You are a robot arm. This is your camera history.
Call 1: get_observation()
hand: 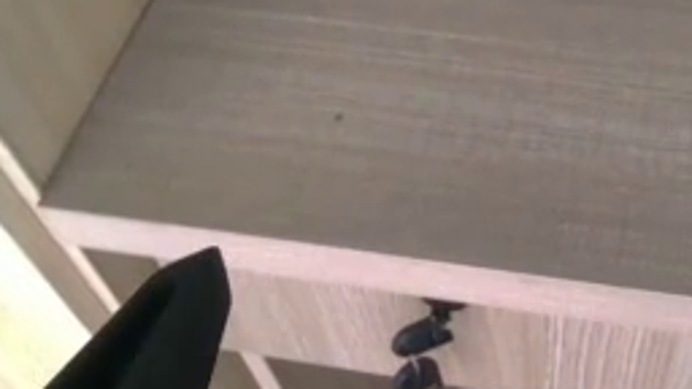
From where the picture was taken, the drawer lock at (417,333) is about 38.1 cm away.
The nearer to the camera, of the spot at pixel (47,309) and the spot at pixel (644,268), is the spot at pixel (644,268).
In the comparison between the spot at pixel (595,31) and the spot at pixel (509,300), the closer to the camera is the spot at pixel (509,300).
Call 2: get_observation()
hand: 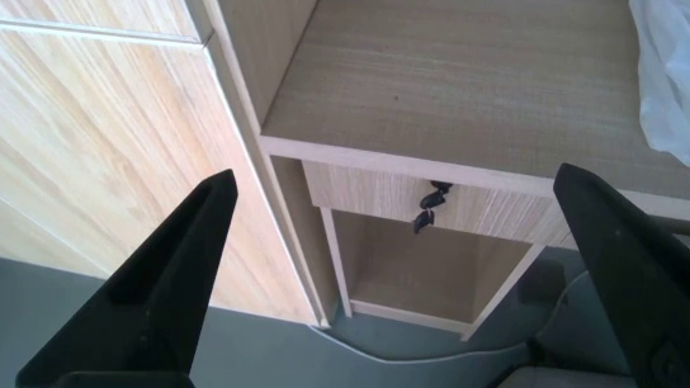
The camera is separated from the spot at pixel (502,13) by 45.1 cm.
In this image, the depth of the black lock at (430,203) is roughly 38.6 cm.
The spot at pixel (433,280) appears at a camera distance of 86.3 cm.
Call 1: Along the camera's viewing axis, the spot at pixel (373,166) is 37.5 cm out.
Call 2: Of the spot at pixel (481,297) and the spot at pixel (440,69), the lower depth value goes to the spot at pixel (440,69).
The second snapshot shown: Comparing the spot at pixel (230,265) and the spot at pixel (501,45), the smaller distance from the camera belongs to the spot at pixel (501,45).
